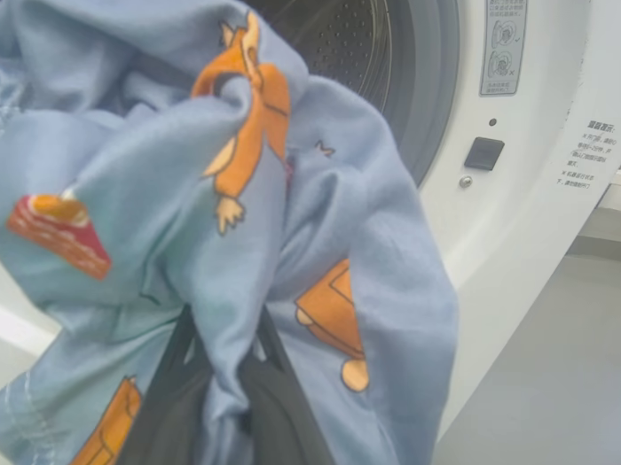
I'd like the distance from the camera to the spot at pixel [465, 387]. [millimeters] Roughly 431 mm
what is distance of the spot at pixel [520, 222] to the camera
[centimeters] Roughly 33.4 cm
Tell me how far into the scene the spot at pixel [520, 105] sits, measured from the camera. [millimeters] Roughly 302 mm
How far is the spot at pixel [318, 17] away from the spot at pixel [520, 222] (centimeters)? Roughly 20.3 cm
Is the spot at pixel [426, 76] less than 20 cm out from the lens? No
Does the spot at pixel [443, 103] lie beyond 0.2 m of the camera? Yes
